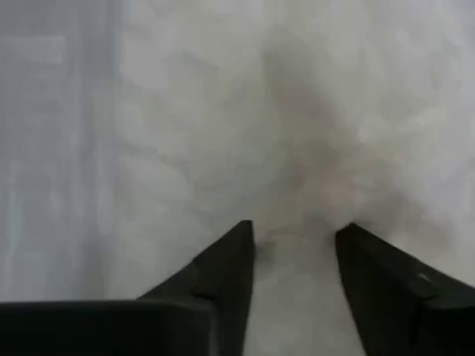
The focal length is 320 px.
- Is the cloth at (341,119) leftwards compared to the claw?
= No
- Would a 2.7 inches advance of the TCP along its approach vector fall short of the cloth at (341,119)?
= No
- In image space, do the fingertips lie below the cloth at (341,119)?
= Yes
